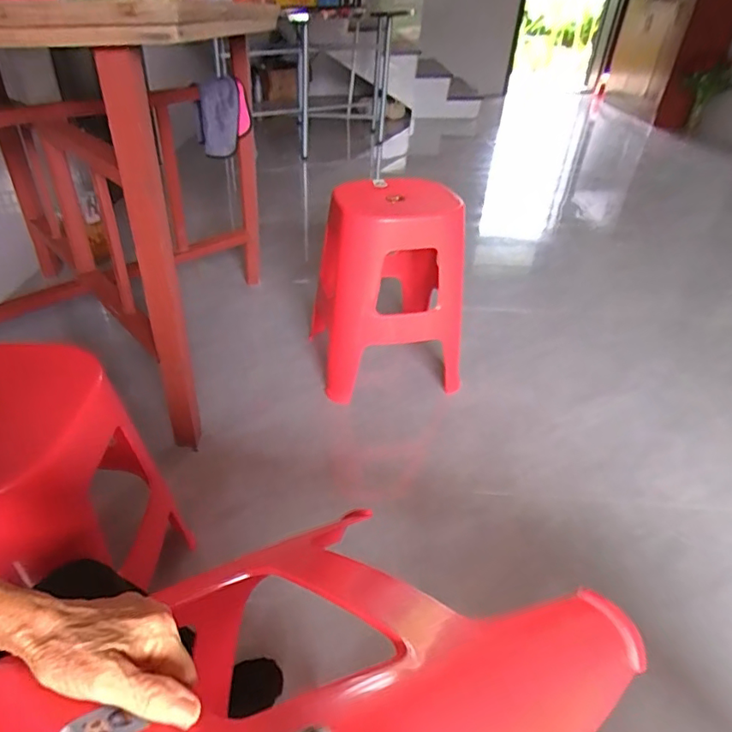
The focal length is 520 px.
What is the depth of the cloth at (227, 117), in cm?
153.3
